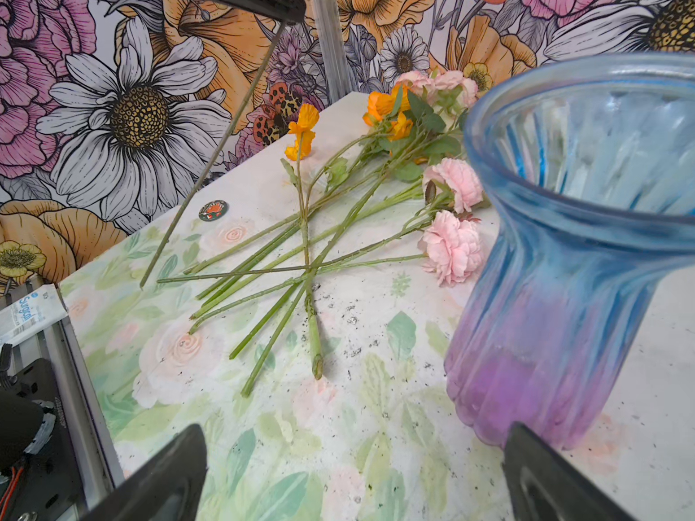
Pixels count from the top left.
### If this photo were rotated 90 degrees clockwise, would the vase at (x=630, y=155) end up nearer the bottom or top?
bottom

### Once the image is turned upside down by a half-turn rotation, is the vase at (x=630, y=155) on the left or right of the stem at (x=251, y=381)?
left

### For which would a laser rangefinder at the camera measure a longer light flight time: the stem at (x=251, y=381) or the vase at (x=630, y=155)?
the stem

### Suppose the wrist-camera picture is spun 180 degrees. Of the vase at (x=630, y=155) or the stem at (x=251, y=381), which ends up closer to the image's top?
the stem

